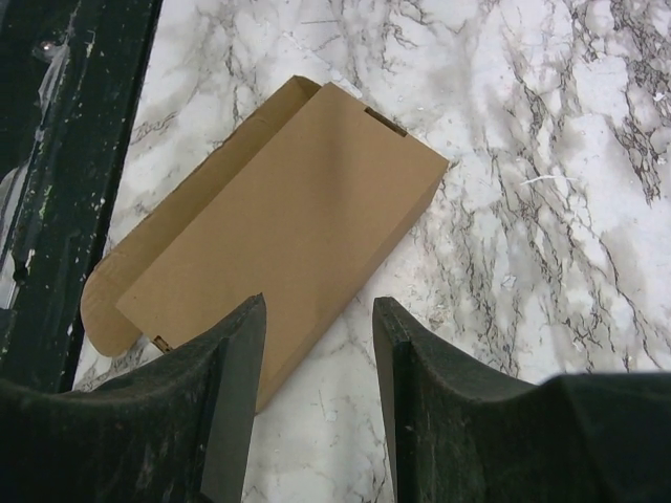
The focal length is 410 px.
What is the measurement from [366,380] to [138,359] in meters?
0.144

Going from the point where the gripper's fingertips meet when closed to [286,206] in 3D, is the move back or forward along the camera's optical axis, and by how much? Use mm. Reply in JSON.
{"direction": "forward", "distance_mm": 82}

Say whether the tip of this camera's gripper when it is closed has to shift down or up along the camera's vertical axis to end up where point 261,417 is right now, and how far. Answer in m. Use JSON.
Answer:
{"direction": "down", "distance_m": 0.080}

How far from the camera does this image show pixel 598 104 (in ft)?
1.004

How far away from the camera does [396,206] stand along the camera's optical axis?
22.9cm

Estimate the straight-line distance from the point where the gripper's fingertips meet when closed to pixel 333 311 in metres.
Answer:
0.082

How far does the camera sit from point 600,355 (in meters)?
0.252

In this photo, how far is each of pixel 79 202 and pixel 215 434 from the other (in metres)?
0.277

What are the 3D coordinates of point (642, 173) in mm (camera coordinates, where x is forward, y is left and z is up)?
(288, -215, 56)

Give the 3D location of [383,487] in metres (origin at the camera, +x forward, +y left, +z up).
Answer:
(0.233, -0.026, -0.133)

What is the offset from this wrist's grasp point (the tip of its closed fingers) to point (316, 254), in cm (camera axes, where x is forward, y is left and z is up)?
(7.4, 0.5, 1.8)

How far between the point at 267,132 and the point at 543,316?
212 millimetres

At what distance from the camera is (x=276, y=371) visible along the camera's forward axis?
207 millimetres

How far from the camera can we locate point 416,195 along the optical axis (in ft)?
0.758

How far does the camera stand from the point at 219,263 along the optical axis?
223mm

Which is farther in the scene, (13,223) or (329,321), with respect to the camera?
(13,223)

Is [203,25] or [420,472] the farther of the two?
[203,25]

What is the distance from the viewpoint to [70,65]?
1.091 ft

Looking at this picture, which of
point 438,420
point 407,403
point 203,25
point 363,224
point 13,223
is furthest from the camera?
point 203,25

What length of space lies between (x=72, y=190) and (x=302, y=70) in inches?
7.66

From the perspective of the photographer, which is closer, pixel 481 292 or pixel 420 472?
pixel 420 472

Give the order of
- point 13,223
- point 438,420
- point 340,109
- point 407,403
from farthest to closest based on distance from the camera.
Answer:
point 13,223
point 340,109
point 407,403
point 438,420

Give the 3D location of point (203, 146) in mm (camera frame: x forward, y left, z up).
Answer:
(306, 99, 80)

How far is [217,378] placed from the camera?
86 millimetres

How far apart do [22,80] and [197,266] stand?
0.251 m

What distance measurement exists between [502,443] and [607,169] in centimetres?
30.9

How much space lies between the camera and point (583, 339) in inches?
10.04
